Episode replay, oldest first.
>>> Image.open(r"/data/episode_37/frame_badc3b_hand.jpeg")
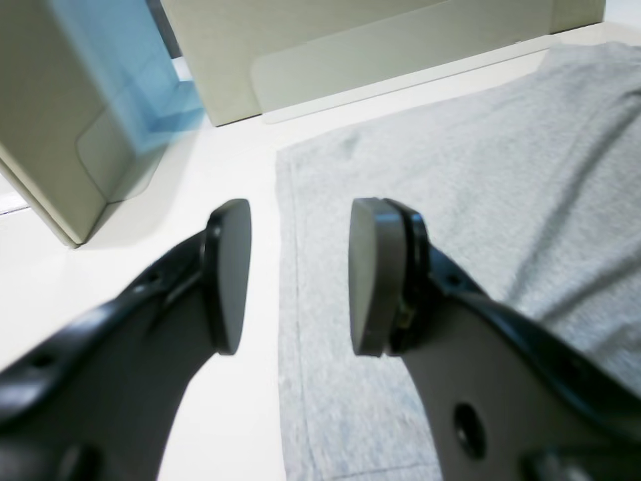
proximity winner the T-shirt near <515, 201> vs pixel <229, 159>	the T-shirt near <515, 201>
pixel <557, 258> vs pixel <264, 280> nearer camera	pixel <557, 258>
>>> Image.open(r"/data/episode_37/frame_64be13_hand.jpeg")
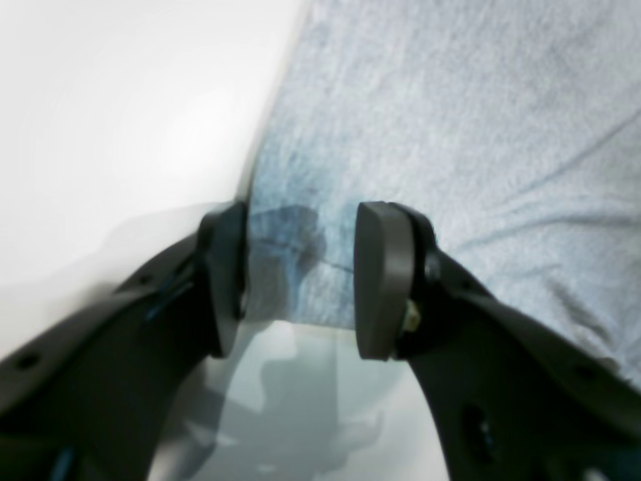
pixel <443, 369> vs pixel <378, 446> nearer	pixel <443, 369>
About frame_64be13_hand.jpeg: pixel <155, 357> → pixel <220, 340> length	19 millimeters
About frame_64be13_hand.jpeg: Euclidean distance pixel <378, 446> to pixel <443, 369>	105 millimeters
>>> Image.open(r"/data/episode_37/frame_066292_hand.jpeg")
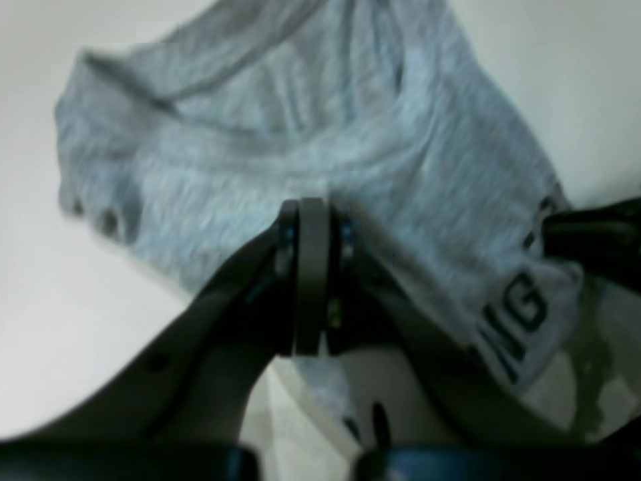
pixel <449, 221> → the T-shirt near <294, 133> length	92 millimeters
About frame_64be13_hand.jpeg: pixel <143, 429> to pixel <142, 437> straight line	2 millimeters
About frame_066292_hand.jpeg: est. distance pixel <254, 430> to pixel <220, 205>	106 millimeters
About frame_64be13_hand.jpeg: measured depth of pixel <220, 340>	92 millimeters
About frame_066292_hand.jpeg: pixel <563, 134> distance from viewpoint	225 millimeters
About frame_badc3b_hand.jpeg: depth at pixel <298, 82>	537 millimeters
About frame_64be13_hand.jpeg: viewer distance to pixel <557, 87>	170 millimeters
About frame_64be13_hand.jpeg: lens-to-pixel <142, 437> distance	74 millimeters
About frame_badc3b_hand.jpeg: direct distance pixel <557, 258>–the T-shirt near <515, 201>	69 millimeters
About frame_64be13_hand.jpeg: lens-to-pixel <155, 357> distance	76 millimeters
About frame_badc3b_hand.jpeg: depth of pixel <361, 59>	524 millimeters
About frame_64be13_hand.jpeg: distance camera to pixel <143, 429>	74 millimeters
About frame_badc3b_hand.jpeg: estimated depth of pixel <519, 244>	284 millimeters
